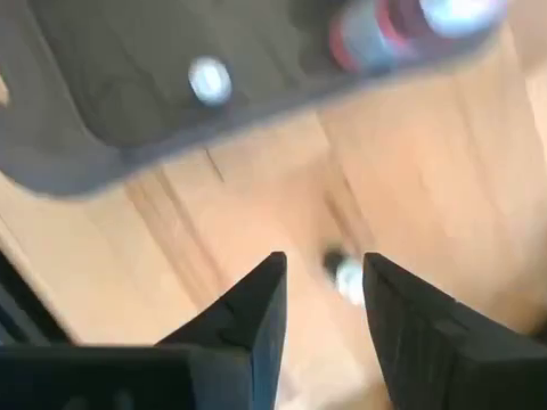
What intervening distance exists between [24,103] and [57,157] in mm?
29

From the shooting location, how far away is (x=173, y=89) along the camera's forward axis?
0.655 feet

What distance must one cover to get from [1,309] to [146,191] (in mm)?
100

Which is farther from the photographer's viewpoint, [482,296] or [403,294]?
[482,296]

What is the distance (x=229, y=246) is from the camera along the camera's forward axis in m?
0.225

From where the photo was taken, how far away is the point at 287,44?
20.6cm

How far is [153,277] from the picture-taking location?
21.8cm

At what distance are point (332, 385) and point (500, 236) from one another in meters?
0.155

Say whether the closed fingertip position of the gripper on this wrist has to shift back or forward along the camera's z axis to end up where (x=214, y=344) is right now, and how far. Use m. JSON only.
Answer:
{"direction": "back", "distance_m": 0.052}

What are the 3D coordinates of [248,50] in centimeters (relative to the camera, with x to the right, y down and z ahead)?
(-1.3, -8.4, 20.3)

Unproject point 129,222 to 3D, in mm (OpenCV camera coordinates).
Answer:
(-81, 10, 211)

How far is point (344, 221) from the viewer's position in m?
0.236

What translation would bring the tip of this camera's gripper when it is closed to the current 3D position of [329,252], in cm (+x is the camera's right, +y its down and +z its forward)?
(2.1, 1.1, 12.7)

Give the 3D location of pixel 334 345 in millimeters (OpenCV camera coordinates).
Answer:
(40, 92, 240)

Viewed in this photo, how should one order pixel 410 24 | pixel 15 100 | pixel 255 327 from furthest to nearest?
pixel 15 100 → pixel 410 24 → pixel 255 327

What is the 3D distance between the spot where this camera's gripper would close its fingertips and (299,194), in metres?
0.121

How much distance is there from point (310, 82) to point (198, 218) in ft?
0.334

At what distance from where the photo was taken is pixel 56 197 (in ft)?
0.647

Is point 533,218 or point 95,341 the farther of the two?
point 533,218

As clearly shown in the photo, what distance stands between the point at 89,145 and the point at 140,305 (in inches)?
3.71

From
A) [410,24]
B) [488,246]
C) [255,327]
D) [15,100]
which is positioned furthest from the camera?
[488,246]

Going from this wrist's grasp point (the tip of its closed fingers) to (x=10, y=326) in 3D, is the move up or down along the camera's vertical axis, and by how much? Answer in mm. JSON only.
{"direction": "down", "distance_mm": 48}

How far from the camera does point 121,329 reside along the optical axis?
0.718ft

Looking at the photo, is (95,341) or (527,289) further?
(527,289)

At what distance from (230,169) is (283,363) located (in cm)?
12.8

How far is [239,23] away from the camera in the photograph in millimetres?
199

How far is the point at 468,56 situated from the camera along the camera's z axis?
22.5cm
